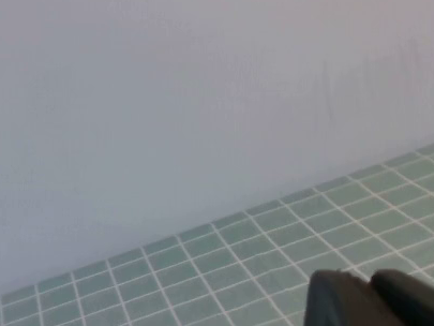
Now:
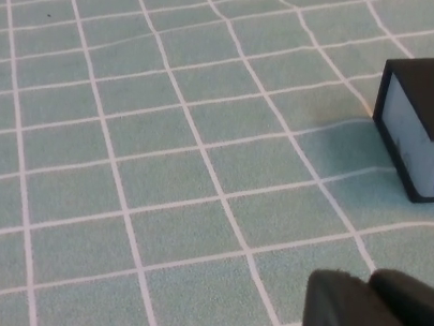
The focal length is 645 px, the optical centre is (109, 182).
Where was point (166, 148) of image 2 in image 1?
out of view
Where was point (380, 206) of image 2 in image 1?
out of view
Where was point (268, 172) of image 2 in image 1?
out of view
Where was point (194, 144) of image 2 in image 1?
out of view
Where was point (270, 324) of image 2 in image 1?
out of view
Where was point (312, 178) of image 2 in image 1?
out of view
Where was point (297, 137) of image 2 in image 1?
out of view
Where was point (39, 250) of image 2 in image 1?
out of view
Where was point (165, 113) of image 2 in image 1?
out of view
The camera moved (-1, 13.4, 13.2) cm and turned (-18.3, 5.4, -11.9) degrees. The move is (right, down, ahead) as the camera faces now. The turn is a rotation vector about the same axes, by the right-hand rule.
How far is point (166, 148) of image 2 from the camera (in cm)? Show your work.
Match in image 1: out of view, so can't triangulate
Depth: about 34.0 cm
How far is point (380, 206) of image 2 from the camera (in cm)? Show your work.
Match in image 1: out of view, so can't triangulate
Depth: about 29.7 cm
